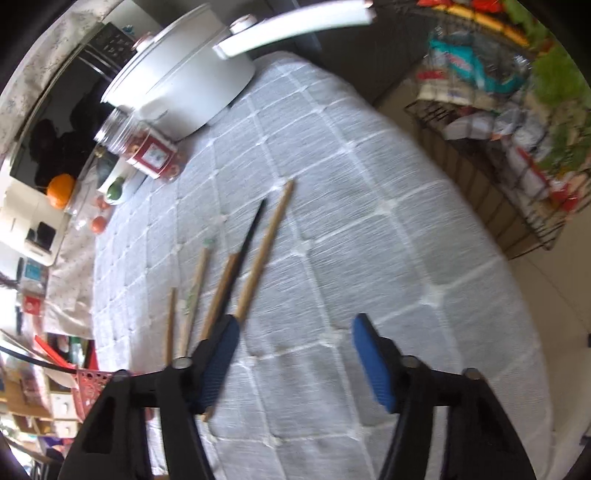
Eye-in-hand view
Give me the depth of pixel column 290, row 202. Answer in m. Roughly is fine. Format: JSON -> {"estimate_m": 0.19}
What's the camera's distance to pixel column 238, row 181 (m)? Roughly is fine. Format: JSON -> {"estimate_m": 0.23}
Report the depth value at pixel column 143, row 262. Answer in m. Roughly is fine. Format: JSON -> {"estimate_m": 0.27}
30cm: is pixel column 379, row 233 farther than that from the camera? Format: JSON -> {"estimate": false}
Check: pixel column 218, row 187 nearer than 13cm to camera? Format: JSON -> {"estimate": false}
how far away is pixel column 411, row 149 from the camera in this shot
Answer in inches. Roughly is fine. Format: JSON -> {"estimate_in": 6}
